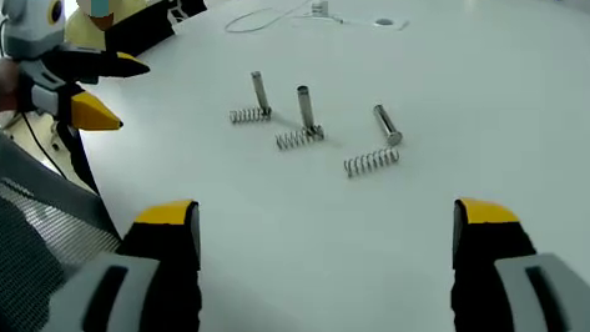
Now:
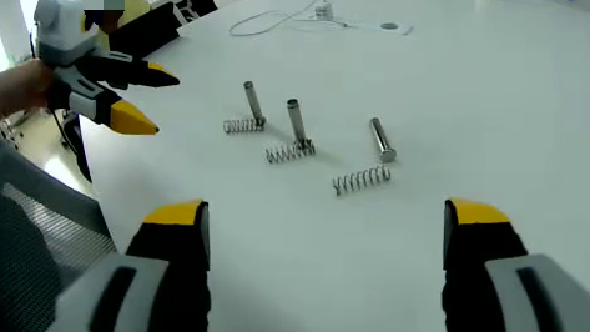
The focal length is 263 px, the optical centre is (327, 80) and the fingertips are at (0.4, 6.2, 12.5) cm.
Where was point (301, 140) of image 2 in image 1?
[310, 126]
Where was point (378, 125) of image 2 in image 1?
[382, 111]
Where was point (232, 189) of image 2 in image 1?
[239, 176]
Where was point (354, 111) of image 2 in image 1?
[357, 98]
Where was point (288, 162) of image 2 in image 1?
[297, 148]
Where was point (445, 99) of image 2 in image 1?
[444, 87]
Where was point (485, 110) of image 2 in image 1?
[482, 98]
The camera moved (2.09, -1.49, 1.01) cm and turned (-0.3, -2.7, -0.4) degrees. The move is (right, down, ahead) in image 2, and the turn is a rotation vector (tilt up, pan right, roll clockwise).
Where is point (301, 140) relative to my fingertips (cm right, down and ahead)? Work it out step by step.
Same point in image 1: (310, 126)
Lens distortion: small
With the camera's turn undone = (310, 126) rotated by (0.3, 2.7, 0.4) degrees = (322, 124)
Disparity in x = 322 - 301 = 21 px
Pixels from centre = 322 - 327 = -5 px
Depth = (focal length * move right - pixels from centre * move ahead) / disparity = (263 * 2.09 - (-5) * 1.01) / 21 = (549.67 - (-5.05)) / 21 = 554.72 / 21 = 26.4 cm
Right of the camera ~ -2.7 cm
Down from the camera ~ 6.2 cm
Offset = (right, down, depth) - fingertips = (-2.7, 6.2, 26.4) - (0.4, 6.2, 12.5) = (-3.1, 0.0, 13.9) cm
Between the fingers? no
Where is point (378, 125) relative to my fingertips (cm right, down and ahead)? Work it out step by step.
Same point in image 1: (382, 111)
Lens distortion: small
With the camera's turn undone = (382, 111) rotated by (0.3, 2.7, 0.4) degrees = (395, 110)
Disparity in x = 395 - 378 = 17 px
Pixels from centre = 395 - 327 = 68 px
Depth = (focal length * move right - pixels from centre * move ahead) / disparity = (263 * 2.09 - 68 * 1.01) / 17 = (549.67 - 68.68) / 17 = 480.99 / 17 = 28.3 cm
Right of the camera = (x - centre x) * depth / focal length = (378 - 327) * 28.3 / 263 = 5.5 cm
Down from the camera = (y - centre y) * depth / focal length = (125 - 80) * 28.3 / 263 = 4.8 cm
Offset = (right, down, depth) - fingertips = (5.5, 4.8, 28.3) - (0.4, 6.2, 12.5) = (5.1, -1.4, 15.8) cm
Between the fingers? no
